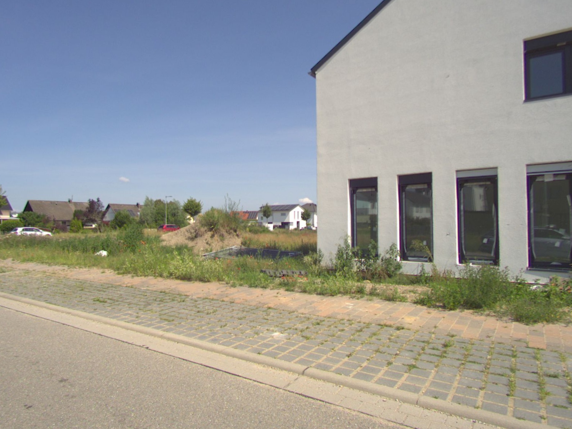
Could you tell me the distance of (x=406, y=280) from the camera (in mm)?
9550

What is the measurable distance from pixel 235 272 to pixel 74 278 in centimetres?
415

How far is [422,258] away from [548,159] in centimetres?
347

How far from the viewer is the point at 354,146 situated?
11.2 meters

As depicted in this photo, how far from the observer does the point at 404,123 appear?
34.5 feet

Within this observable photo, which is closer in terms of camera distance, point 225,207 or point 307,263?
point 307,263

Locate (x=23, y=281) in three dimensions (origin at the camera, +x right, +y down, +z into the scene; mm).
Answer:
(-6520, 1630, 8906)

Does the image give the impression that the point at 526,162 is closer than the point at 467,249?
Yes

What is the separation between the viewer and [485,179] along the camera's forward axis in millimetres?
9605

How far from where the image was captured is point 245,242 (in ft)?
55.9

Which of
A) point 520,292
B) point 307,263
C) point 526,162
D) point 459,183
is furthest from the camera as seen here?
point 307,263

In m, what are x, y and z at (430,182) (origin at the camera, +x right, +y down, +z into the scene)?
(3.66, -0.80, 10.20)

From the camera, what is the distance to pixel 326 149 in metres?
11.7

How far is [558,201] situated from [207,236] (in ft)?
41.3

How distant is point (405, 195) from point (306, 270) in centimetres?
335

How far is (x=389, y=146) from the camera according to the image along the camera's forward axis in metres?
10.7

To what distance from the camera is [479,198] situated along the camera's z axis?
9836 millimetres

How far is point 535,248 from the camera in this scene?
361 inches

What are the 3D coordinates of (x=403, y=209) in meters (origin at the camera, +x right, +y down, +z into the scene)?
(3.14, -0.14, 10.67)

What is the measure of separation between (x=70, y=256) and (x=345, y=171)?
1162 cm

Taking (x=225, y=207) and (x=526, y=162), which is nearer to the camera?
(x=526, y=162)

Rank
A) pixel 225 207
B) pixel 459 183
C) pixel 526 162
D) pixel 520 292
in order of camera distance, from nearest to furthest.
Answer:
1. pixel 520 292
2. pixel 526 162
3. pixel 459 183
4. pixel 225 207

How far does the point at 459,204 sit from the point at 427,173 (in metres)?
1.09
